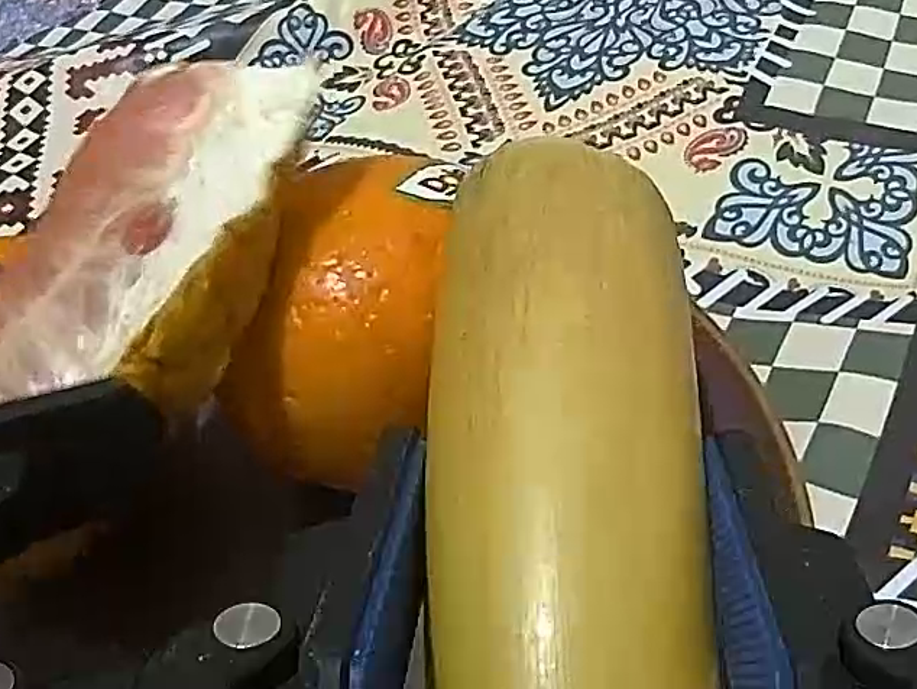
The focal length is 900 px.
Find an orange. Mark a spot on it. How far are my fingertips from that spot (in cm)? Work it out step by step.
Where the fingertips would meet: pixel (563, 489), depth ≈ 12.9 cm
Orange: pixel (330, 364), depth ≈ 13.8 cm
Forward = object depth - fingertip depth = 13.8 - 12.9 = 0.9 cm
Right of the fingertips ≈ -3.7 cm
Down from the fingertips ≈ -1.7 cm
Distance = sqrt(forward^2 + right^2 + down^2) = sqrt(0.9^2 + (-3.7)^2 + (-1.7)^2) = 4.2 cm
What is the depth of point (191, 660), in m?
0.07
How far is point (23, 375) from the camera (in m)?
0.11
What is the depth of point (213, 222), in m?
0.12
